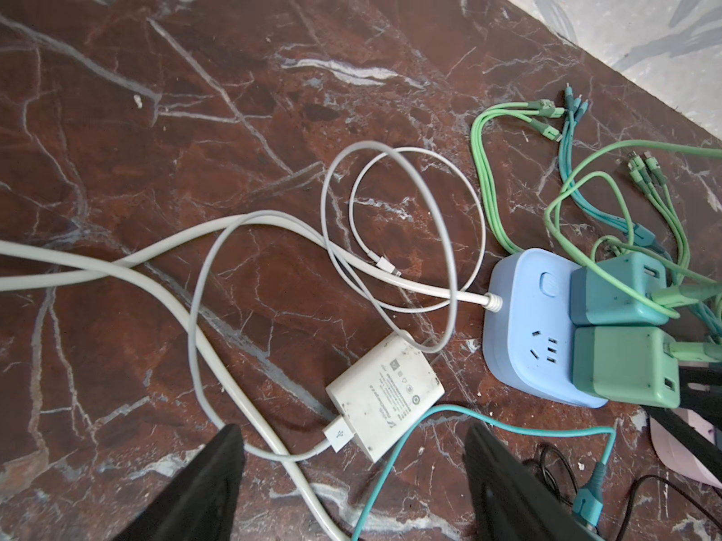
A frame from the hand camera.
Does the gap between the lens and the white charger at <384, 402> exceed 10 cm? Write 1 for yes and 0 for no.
1
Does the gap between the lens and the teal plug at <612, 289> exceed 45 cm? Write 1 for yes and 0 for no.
0
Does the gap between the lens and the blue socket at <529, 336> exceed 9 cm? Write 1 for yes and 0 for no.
1
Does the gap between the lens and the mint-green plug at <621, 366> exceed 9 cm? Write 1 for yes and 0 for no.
1
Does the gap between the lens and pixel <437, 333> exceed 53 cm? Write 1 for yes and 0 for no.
0
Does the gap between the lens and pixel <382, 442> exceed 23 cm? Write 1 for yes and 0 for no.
0
